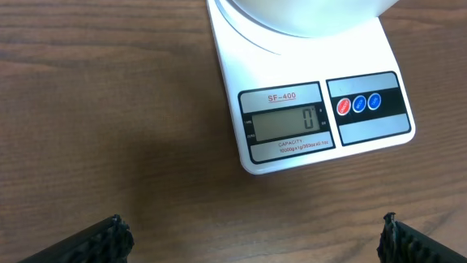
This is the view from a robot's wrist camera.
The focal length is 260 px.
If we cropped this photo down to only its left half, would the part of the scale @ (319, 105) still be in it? No.
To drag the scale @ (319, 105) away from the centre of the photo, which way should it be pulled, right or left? Right.
